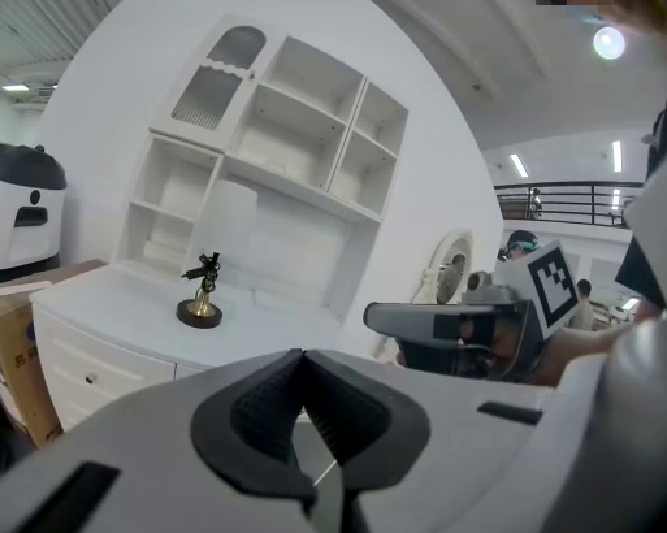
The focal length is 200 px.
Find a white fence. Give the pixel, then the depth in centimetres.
This image doesn't seem to have a white fence in it.

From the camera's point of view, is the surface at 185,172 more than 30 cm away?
yes

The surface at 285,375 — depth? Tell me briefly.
About 8.8 cm.

